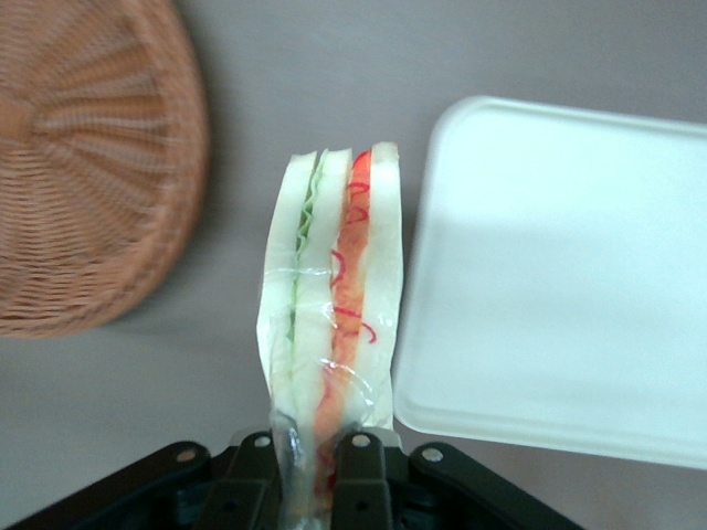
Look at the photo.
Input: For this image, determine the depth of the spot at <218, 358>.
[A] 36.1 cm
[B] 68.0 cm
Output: [A] 36.1 cm
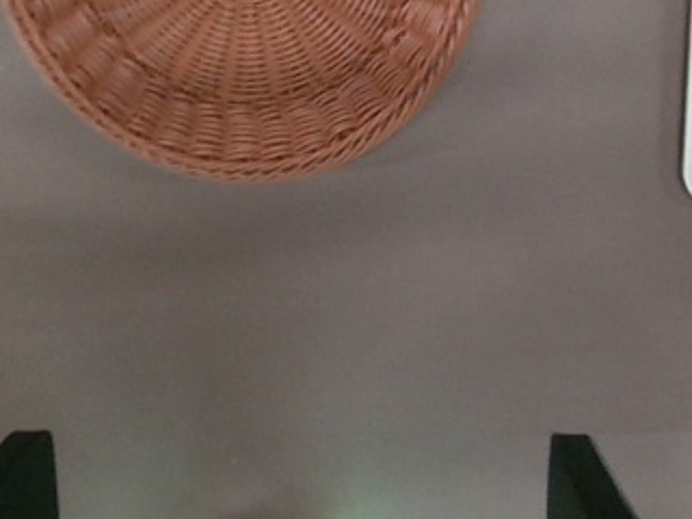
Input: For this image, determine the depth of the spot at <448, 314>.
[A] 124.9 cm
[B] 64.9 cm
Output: [B] 64.9 cm
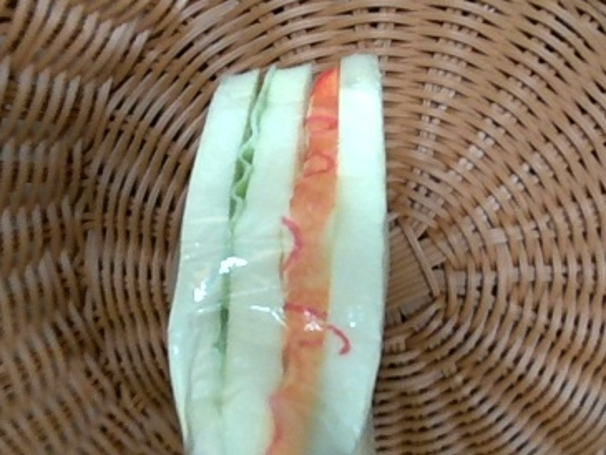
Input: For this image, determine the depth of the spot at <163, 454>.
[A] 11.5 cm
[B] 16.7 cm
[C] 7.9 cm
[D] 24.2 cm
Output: [D] 24.2 cm
